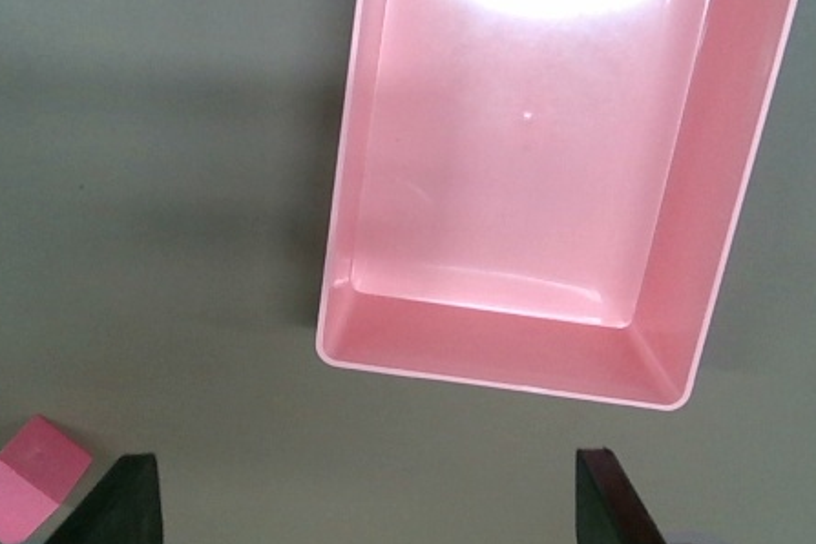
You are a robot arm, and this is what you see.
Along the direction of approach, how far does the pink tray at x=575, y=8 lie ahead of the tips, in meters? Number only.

0.334

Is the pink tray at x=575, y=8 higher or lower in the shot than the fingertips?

higher

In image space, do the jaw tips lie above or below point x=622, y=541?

above

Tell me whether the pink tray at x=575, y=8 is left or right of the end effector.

right

